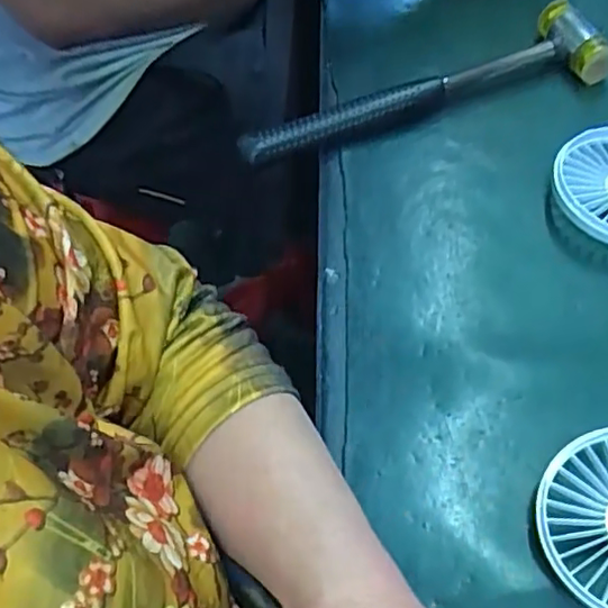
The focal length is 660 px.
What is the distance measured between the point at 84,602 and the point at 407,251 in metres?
0.267

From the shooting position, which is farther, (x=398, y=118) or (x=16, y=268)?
(x=398, y=118)

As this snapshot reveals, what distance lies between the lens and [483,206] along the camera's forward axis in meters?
0.407

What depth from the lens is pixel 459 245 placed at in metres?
0.387

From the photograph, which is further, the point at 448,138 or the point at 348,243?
the point at 448,138

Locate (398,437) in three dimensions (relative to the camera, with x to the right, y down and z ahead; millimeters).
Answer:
(48, 67, 322)

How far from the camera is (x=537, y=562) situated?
0.910 ft

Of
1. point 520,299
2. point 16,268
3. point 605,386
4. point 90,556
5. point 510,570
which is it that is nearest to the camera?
point 90,556

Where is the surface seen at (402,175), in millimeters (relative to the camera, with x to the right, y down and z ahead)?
(62, -77, 423)

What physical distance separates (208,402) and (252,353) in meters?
0.033

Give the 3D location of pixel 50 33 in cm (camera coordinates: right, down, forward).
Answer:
(-15.5, -16.2, 44.4)

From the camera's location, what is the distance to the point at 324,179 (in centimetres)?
43.0

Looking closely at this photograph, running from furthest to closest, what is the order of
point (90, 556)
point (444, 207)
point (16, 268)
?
1. point (444, 207)
2. point (16, 268)
3. point (90, 556)

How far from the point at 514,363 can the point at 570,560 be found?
0.342 ft

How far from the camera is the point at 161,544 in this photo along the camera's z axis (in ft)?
0.702

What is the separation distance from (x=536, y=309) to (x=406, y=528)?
14.4cm

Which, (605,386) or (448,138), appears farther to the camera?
(448,138)

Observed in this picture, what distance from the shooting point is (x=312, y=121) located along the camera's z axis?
42.4cm

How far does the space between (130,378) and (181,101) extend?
1.427 feet

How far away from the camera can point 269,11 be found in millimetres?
620

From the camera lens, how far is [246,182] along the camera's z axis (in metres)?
0.716

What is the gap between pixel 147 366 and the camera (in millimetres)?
265

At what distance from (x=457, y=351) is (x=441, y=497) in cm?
8.1
